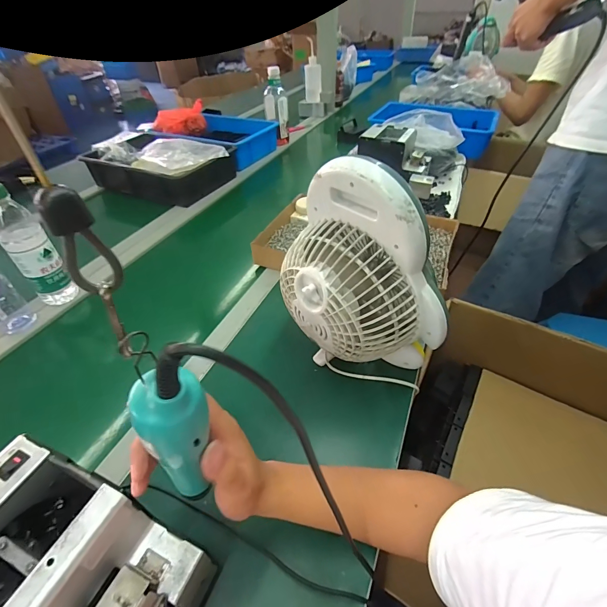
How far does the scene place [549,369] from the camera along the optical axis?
2.195ft

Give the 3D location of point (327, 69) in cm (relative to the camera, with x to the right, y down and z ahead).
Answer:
(10.9, -106.9, 151.9)

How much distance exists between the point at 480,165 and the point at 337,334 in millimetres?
1424

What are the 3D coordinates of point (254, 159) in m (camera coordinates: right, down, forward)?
(-0.170, -0.501, 1.157)

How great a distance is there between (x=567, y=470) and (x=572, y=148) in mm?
618

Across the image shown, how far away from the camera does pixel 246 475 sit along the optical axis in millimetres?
246

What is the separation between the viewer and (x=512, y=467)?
26.08 inches

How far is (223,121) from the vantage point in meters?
1.336

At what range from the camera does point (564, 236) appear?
2.380 feet

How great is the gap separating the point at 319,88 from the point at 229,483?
1.727 metres

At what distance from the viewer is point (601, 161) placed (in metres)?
0.626

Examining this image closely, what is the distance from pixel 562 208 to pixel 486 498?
25.60 inches

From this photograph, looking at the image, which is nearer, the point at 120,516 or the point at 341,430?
the point at 120,516

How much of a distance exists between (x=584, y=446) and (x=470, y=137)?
3.120 feet

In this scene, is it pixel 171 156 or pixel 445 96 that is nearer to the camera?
pixel 171 156

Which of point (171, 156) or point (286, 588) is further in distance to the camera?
point (171, 156)

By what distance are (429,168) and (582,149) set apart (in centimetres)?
39.8

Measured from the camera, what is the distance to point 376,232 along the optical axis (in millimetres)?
380

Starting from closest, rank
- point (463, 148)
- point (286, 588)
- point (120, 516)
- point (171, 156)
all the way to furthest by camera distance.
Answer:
point (120, 516)
point (286, 588)
point (171, 156)
point (463, 148)

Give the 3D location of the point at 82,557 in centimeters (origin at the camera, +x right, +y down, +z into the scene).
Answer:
(-15.4, 17.7, 23.2)

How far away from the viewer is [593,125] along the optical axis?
2.019 feet

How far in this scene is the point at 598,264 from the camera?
0.915 m

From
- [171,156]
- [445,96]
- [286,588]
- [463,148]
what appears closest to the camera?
[286,588]
